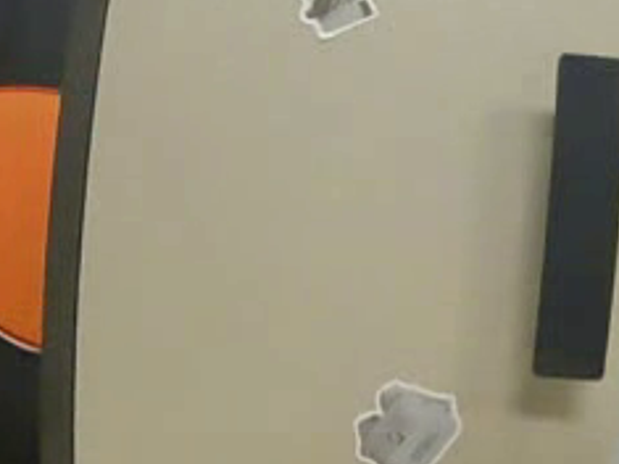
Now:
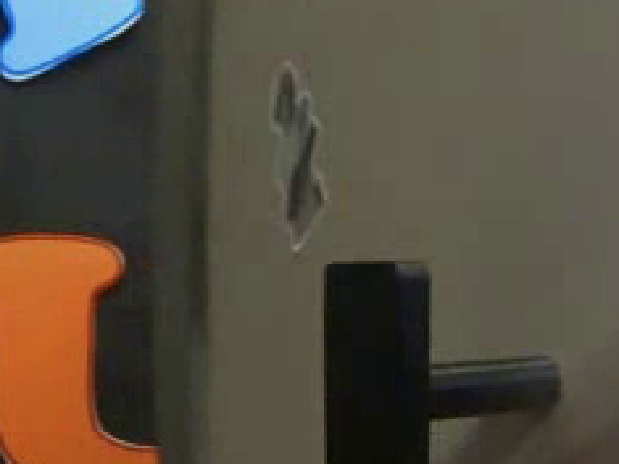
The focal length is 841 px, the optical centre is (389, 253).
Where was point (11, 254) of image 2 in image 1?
out of view
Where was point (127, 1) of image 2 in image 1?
out of view
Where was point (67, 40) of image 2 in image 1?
out of view
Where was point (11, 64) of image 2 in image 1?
out of view
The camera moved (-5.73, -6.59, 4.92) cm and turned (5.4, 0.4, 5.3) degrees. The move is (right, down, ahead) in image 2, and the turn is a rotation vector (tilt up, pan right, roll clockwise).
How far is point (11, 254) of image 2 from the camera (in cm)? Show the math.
In image 1: out of view, so can't triangulate
Depth ≈ 84.7 cm
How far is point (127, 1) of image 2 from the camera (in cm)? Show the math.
In image 1: out of view, so can't triangulate
Depth ≈ 87.4 cm
